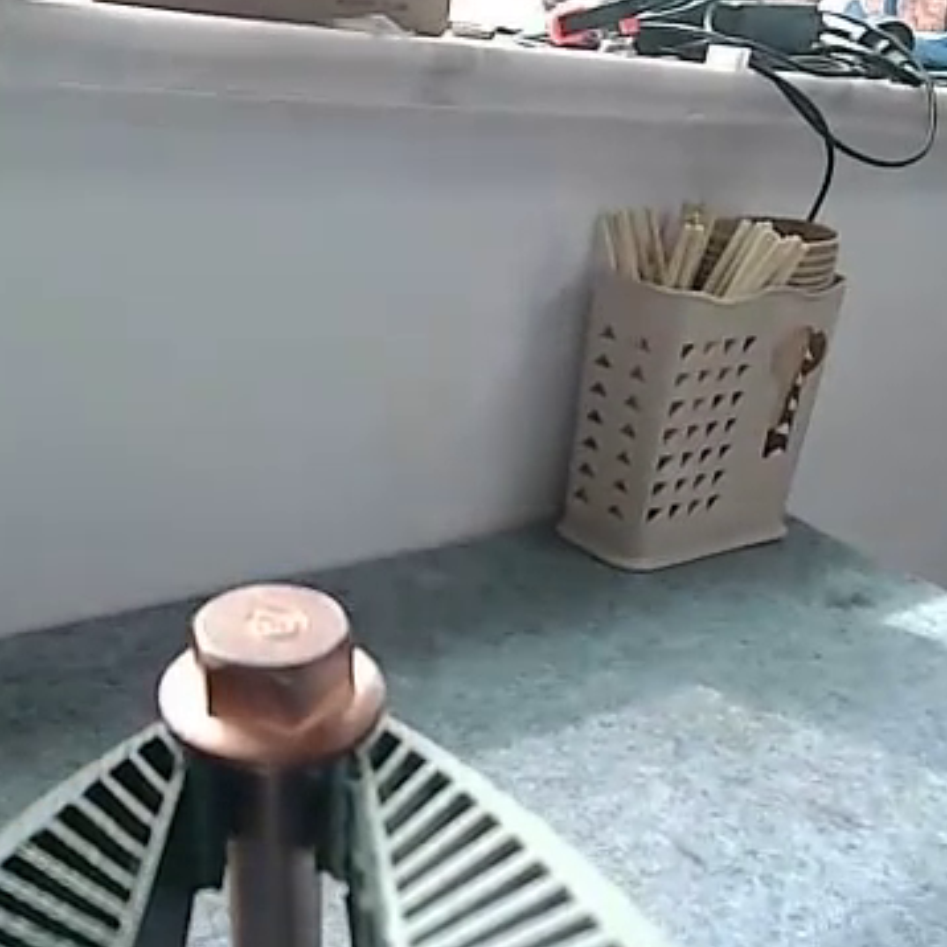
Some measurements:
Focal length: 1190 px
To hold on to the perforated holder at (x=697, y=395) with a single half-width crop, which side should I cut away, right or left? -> left
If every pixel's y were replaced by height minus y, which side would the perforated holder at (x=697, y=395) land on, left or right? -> right
